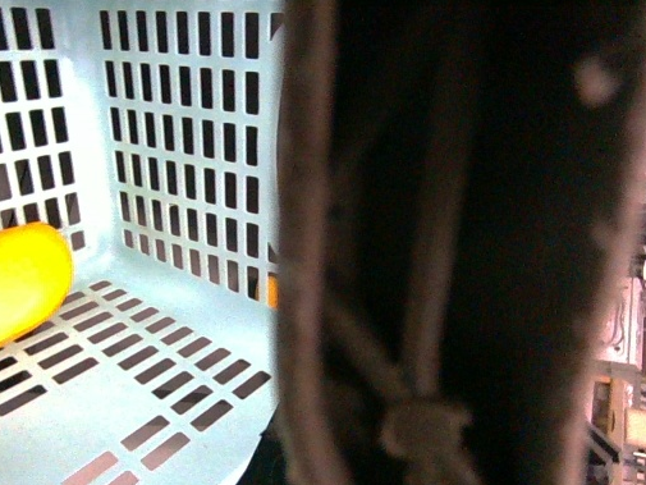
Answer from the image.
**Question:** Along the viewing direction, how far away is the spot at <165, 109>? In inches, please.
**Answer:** approximately 11.1 in

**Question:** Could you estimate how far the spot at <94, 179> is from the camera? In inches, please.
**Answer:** approximately 12.3 in

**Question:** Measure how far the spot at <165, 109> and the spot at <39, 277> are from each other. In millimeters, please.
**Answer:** approximately 114 mm

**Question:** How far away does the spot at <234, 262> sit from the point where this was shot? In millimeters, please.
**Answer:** approximately 300 mm

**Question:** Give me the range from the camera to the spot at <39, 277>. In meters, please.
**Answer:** approximately 0.262 m

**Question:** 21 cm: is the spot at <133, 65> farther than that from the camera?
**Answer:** yep

